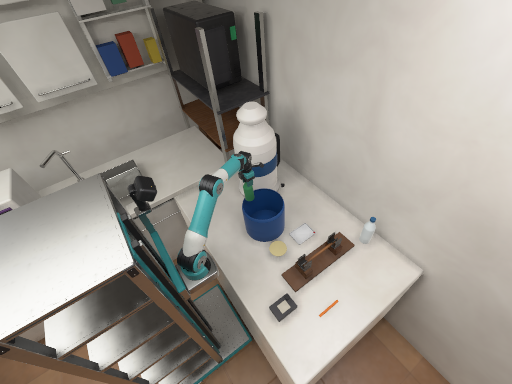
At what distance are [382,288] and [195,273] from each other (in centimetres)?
105.3

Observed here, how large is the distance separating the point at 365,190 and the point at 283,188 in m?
0.650

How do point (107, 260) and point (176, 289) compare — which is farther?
point (176, 289)

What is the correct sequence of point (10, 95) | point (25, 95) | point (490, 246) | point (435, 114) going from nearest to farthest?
1. point (435, 114)
2. point (490, 246)
3. point (10, 95)
4. point (25, 95)

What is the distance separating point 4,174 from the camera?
182.3cm

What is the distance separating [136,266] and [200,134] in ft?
6.524

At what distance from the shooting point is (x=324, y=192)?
1969 millimetres

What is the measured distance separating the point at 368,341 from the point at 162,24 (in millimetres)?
3238

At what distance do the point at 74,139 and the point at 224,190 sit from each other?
5.266 feet

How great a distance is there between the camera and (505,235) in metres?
1.034

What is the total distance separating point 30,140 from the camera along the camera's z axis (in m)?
2.237

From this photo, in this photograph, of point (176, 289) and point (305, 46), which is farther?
point (305, 46)

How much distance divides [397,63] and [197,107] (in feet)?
6.202

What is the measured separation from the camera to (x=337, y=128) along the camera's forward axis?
153.3 centimetres

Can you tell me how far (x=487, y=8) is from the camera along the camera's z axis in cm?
77.4

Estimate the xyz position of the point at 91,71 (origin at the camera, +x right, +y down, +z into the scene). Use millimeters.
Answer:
(-1371, -1005, 2107)

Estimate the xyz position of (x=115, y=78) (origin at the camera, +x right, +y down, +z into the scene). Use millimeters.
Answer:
(-1242, -1003, 2233)

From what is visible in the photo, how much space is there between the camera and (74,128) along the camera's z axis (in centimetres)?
237.7

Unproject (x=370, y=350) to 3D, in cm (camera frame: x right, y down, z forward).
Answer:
(88.8, 122.9, 196.0)

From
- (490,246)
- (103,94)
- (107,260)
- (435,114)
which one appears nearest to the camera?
(107,260)

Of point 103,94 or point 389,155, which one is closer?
point 389,155

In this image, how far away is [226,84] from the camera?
76.91 inches

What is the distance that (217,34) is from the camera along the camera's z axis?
1.688 m
